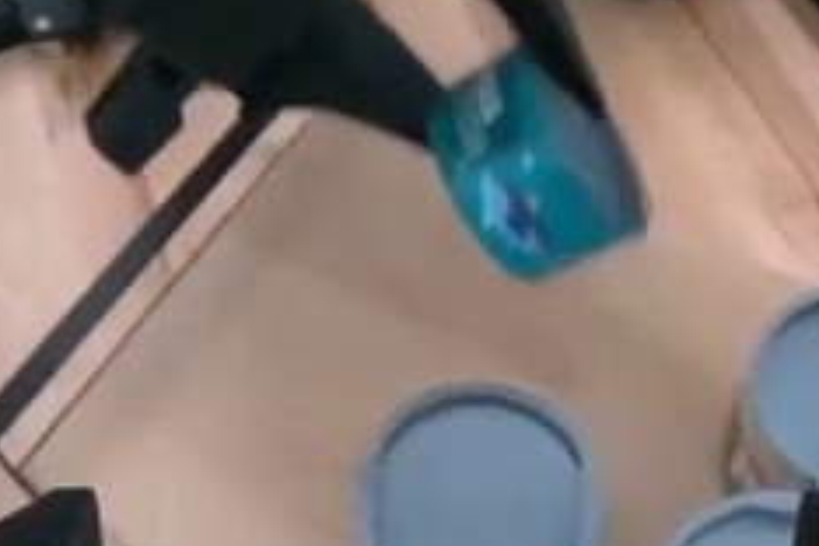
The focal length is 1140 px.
How far from the camera would you say the blue-lidded can is?
(1) 12 inches (2) 7 inches
Answer:
1
How wide is the blue-lidded can from the gripper's point of view?
(1) 4 inches (2) 2 inches
Answer:
2
